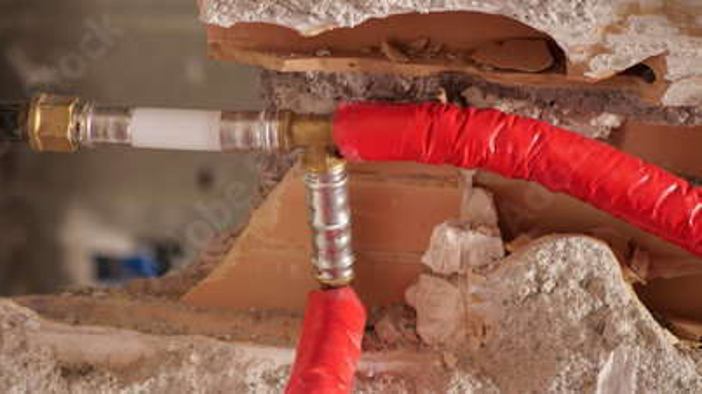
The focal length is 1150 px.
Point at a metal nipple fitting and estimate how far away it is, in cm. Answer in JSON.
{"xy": [330, 225], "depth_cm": 59.9}
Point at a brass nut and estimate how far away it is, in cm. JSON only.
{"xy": [51, 122], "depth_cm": 59.3}
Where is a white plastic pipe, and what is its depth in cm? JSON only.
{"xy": [176, 129], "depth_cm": 59.3}
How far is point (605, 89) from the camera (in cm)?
58.6
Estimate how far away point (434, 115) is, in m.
0.563
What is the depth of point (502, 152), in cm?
55.8
